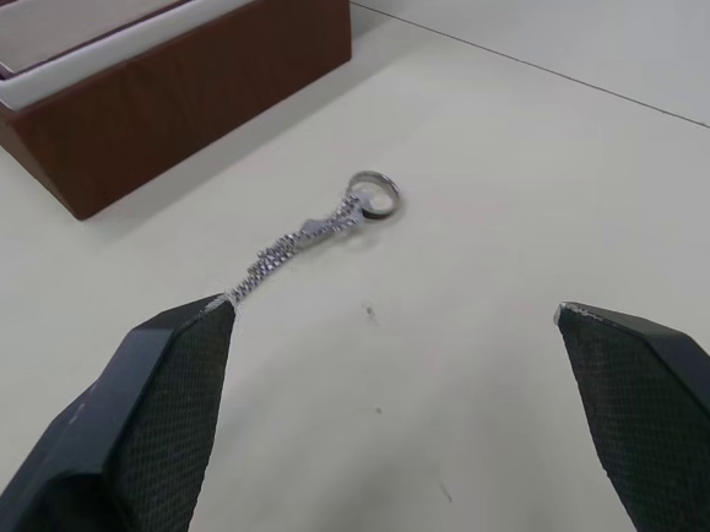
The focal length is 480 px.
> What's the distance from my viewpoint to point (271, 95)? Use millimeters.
About 240 mm.
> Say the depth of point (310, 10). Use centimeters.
About 23.4 cm.
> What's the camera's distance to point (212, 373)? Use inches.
About 3.5 in.
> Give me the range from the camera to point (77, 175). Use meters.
About 0.189 m.
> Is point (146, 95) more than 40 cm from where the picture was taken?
No.
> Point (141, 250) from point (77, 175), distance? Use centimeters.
About 4.2 cm.
